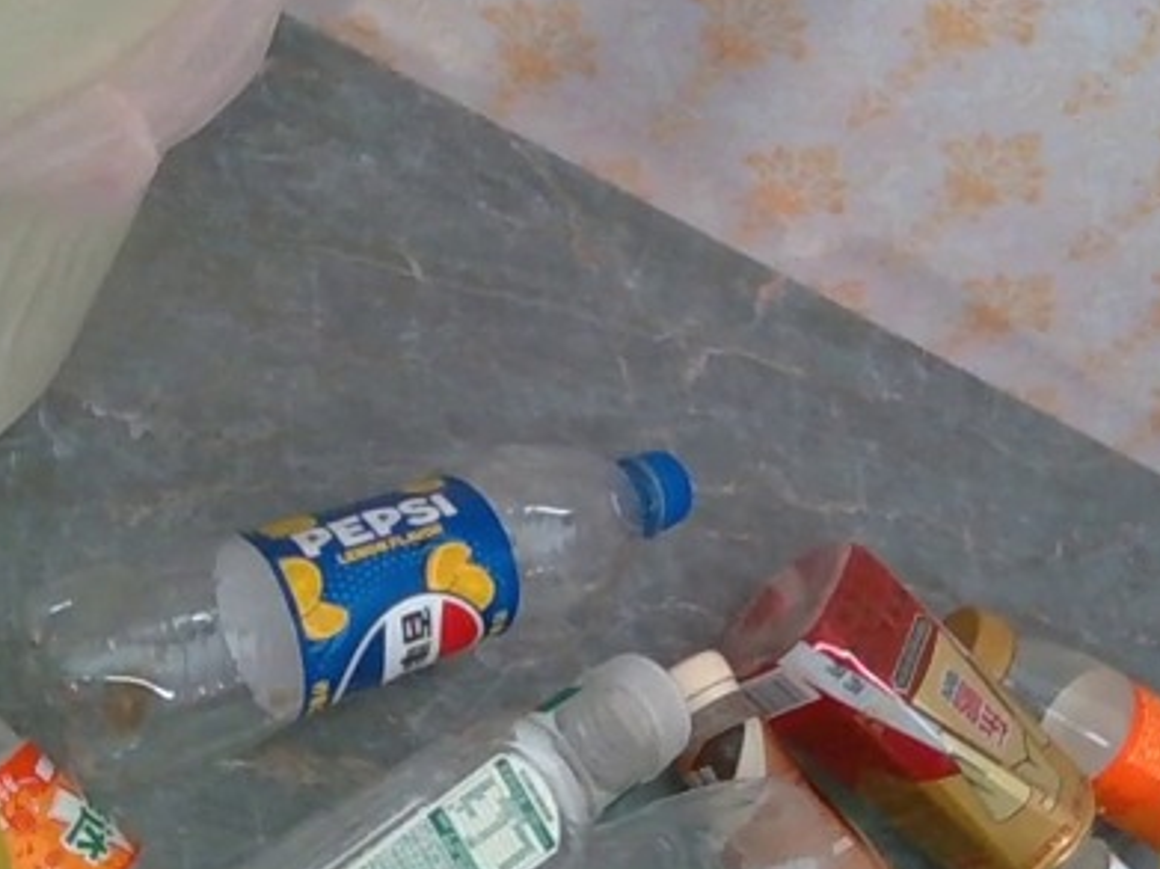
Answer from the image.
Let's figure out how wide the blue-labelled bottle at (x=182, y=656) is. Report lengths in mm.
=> About 52 mm across.
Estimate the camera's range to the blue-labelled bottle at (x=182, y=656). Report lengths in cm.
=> It's roughly 31.1 cm from the lens.
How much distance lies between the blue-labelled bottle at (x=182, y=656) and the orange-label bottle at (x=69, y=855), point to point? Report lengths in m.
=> About 0.055 m apart.
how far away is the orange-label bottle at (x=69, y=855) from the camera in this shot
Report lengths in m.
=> Looks like 0.278 m.
